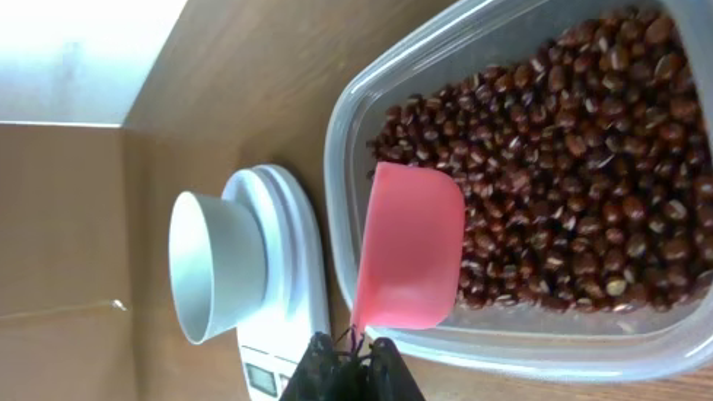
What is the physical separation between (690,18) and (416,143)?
0.116 meters

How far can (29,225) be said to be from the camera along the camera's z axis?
1.011m

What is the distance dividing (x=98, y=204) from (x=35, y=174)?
14.0 cm

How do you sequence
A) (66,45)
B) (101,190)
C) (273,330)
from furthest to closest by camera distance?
(101,190), (66,45), (273,330)

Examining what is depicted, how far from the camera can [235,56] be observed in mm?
517

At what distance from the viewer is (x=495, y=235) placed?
0.597 ft

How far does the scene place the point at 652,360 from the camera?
4.41 inches

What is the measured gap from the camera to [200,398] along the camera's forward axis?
0.662 m

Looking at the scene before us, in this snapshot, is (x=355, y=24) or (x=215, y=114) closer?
(x=355, y=24)

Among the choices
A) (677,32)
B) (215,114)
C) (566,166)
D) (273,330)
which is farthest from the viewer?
(215,114)

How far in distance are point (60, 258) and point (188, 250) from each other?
779 millimetres

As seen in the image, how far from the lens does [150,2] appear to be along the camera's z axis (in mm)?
657

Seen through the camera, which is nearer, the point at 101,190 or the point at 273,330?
the point at 273,330

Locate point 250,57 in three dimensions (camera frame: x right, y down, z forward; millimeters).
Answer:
(-110, -148, 486)

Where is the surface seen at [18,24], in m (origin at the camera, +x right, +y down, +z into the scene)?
(-0.486, -0.254, 0.673)

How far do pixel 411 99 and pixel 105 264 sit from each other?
106.8 cm

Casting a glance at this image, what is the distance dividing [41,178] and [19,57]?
0.359 metres

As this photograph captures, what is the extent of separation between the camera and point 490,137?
0.182 metres

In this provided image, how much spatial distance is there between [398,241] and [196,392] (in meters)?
0.677

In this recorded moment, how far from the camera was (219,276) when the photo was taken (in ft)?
1.092

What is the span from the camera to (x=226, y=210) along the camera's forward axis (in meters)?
0.364

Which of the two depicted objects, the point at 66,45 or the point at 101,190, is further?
the point at 101,190

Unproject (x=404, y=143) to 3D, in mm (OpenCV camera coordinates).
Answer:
(21, -25, 209)
